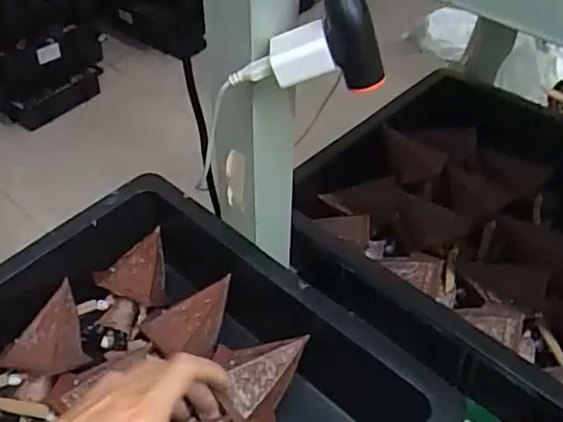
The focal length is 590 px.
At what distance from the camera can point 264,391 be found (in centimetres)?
41.8

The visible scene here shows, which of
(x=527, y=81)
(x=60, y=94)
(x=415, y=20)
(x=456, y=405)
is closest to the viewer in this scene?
(x=456, y=405)

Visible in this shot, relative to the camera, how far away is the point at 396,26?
33.00 inches

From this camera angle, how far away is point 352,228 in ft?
1.789

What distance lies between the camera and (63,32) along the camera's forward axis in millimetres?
1638

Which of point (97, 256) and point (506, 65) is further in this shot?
point (506, 65)

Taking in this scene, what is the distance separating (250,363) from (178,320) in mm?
66

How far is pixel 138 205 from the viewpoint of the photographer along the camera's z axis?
1.597 ft

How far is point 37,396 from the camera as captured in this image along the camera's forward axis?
433mm

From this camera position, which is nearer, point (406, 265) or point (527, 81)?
point (406, 265)

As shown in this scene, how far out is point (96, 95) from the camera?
1.777m

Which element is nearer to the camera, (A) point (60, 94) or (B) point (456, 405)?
(B) point (456, 405)

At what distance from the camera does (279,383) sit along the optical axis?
1.387 ft

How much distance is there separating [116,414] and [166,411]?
1.11 inches

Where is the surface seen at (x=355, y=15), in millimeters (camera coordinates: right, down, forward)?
(38, -101, 304)

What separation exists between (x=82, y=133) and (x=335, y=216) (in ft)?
4.590

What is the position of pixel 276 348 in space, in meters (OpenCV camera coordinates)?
(-0.003, 0.099, 0.428)

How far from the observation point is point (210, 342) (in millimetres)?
450

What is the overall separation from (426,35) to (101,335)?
0.587 m

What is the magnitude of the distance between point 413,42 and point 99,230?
0.576 metres

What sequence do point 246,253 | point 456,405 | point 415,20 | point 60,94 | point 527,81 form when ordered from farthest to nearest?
point 60,94
point 415,20
point 527,81
point 246,253
point 456,405

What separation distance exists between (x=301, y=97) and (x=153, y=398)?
1.059ft

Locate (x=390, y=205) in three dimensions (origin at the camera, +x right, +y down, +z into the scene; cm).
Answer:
(10.5, -0.5, 57.5)
